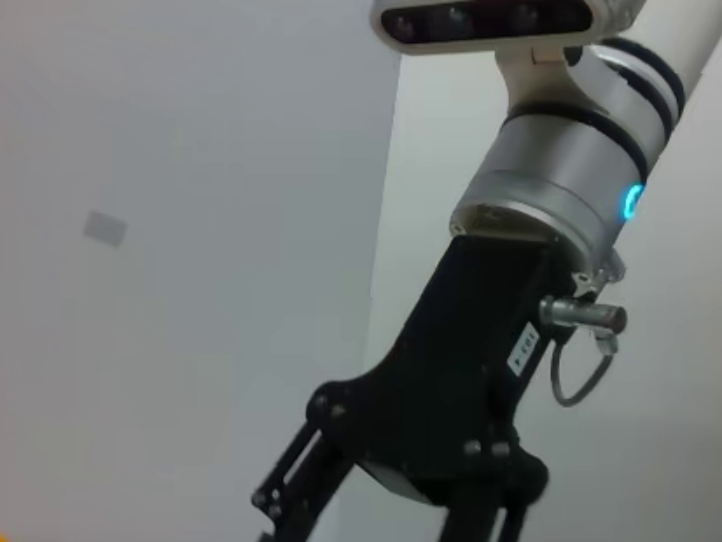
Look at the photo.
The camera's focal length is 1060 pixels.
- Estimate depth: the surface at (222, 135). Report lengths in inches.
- About 30.6 in from the camera.
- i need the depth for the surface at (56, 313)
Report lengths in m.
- 0.783 m from the camera.
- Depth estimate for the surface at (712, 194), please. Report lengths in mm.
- Estimated at 2519 mm.
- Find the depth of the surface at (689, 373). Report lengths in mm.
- Looks like 2560 mm.
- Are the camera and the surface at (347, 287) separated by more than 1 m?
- no
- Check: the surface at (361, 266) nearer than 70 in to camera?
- yes
